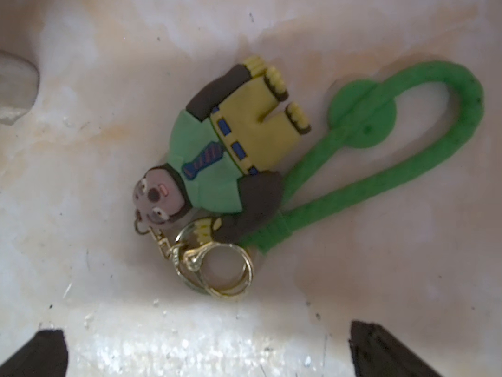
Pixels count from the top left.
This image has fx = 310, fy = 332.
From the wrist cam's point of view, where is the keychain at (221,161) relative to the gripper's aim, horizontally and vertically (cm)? Right: 0 centimeters, up: 5 centimeters.
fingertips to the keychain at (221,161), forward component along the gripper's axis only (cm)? 3 centimeters.
